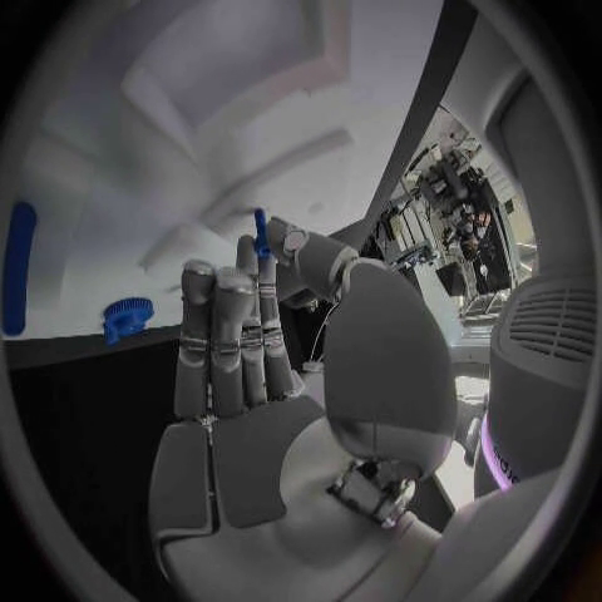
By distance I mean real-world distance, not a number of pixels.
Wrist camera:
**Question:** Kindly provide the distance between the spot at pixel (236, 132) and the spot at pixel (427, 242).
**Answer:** ~57.8 in.

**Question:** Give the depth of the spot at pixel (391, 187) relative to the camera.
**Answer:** ~7.2 in.

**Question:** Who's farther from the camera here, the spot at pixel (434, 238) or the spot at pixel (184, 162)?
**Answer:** The spot at pixel (434, 238).

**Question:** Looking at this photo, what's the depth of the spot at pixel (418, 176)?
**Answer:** ~59.2 in.

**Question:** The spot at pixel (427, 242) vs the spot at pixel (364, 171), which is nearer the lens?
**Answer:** The spot at pixel (364, 171).

